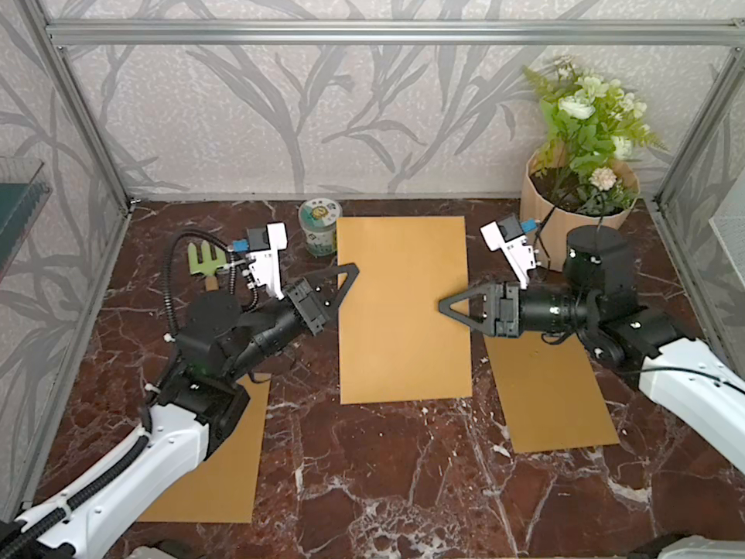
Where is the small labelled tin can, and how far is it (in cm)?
(319, 217), 108.6 cm
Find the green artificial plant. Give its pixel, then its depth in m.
(593, 131), 0.926 m
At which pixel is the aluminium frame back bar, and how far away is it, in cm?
(411, 30), 97.0 cm
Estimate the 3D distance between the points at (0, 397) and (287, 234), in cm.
56.8
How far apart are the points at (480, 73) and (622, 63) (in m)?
0.255
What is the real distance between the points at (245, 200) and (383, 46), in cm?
45.0
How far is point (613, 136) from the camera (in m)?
0.929
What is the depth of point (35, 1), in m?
0.906
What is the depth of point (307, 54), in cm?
101.5
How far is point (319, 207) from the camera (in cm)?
110.1
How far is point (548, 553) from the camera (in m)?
0.800
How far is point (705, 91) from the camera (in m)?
1.074
